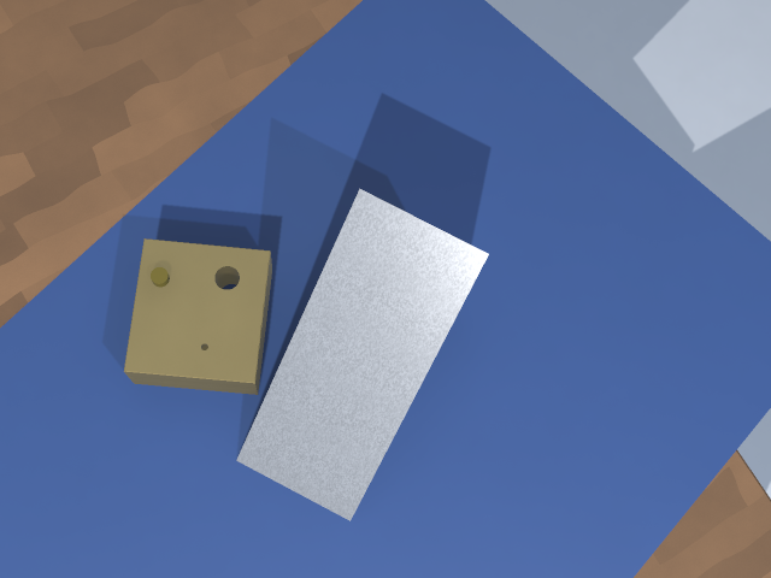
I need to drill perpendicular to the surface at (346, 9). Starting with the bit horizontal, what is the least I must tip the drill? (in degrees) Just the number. 88
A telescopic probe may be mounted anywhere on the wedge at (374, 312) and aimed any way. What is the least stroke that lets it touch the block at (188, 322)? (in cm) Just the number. 0.8
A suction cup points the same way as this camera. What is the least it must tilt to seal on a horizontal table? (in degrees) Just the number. 17
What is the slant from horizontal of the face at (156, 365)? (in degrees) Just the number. 0
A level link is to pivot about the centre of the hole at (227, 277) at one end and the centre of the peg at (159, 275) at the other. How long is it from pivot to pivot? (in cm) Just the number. 3.9
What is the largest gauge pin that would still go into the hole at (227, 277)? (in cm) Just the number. 1.5
